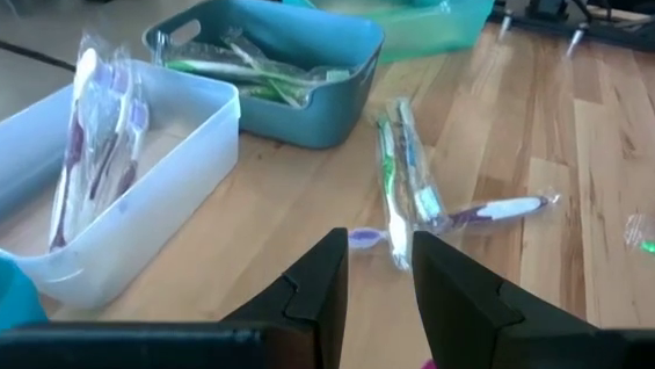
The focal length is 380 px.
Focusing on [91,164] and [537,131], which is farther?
[537,131]

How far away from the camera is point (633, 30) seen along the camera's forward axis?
21.18 inches

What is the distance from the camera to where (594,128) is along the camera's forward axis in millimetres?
392

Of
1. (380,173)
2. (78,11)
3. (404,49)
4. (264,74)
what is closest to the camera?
(380,173)

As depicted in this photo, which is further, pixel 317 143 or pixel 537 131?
pixel 537 131

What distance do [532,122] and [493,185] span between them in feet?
0.415

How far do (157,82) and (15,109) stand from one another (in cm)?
216.7

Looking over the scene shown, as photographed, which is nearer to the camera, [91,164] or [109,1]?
[91,164]

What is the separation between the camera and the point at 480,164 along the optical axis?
346 millimetres

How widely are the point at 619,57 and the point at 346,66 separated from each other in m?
0.424

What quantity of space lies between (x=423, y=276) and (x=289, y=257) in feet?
0.611

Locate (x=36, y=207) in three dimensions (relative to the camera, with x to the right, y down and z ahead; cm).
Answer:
(-22.0, 1.7, 29.2)

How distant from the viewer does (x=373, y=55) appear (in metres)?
0.334

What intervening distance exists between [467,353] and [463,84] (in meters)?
0.439

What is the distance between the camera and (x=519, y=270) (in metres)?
0.260

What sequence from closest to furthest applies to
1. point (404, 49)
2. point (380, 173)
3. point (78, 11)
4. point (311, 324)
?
point (311, 324) < point (380, 173) < point (404, 49) < point (78, 11)

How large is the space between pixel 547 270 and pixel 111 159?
1.090 ft

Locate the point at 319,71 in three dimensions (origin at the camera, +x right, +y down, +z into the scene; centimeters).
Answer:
(-0.8, -11.7, 39.1)

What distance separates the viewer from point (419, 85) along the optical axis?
44.9cm

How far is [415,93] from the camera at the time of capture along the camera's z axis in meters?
0.435

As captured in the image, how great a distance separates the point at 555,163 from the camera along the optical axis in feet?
1.144

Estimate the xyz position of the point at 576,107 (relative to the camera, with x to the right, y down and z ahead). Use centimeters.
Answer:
(29.3, -9.1, 42.3)

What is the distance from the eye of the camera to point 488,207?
294 millimetres
